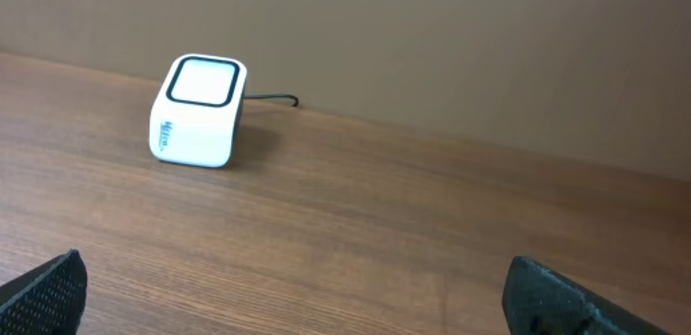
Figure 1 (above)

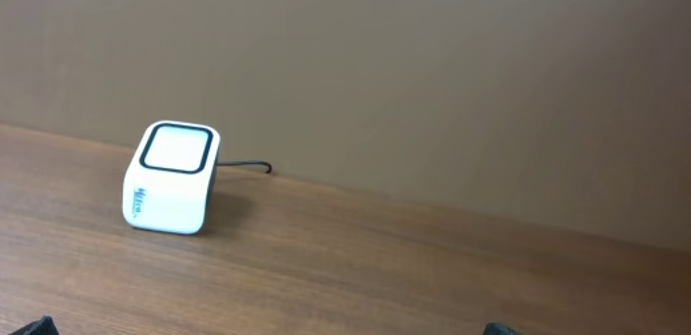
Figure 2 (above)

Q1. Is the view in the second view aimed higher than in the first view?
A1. yes

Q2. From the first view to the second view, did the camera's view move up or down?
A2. up

